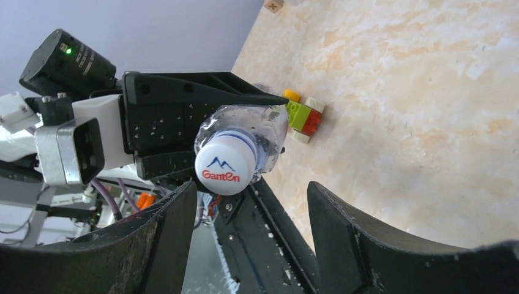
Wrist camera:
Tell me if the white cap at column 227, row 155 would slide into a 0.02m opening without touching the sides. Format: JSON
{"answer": false}
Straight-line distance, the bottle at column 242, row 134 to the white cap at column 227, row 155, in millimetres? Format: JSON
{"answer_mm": 20}
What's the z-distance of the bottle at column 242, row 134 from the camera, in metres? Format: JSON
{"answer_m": 0.153}
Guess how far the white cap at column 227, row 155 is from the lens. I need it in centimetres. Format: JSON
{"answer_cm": 13.8}
